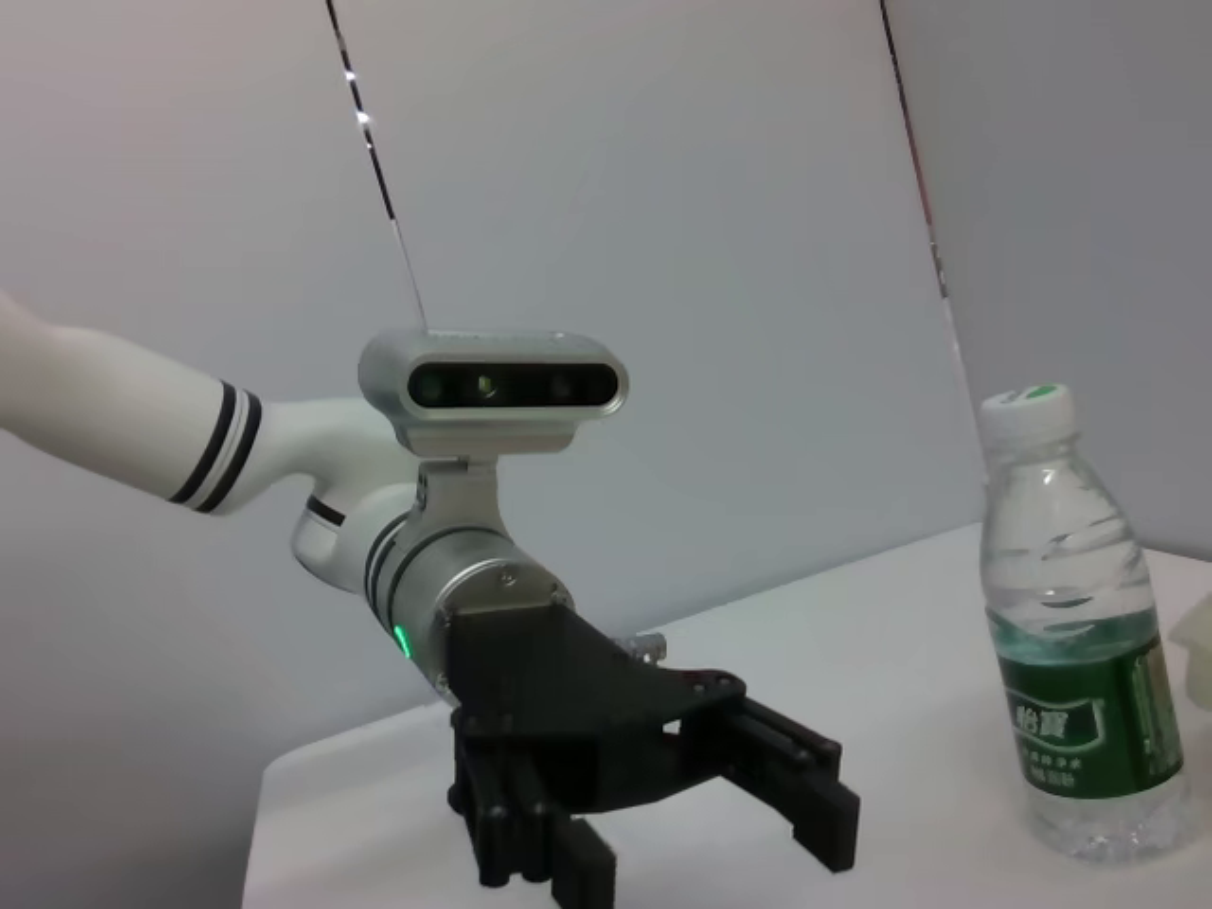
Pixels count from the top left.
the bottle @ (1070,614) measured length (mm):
179
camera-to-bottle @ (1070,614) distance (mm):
414
